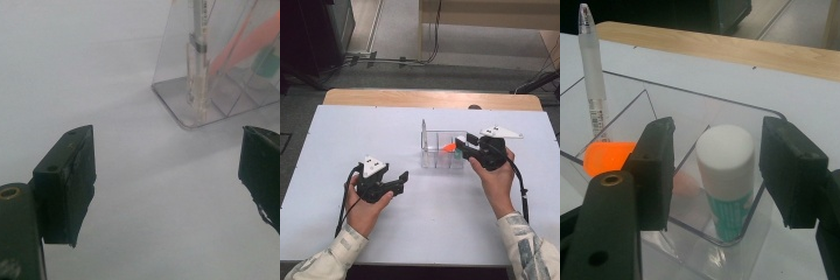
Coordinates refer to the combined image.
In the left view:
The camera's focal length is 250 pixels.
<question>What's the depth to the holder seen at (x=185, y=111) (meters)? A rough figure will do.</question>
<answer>approximately 0.20 m</answer>
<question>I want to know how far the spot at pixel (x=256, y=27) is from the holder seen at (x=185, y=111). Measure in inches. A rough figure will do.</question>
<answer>approximately 3 in</answer>
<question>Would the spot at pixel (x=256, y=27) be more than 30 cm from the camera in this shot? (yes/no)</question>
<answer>no</answer>
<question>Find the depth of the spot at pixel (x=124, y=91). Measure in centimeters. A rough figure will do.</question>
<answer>approximately 22 cm</answer>
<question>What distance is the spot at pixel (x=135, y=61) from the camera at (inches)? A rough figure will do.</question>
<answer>approximately 10 in</answer>
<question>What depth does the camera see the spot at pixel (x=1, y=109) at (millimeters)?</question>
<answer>approximately 182 mm</answer>
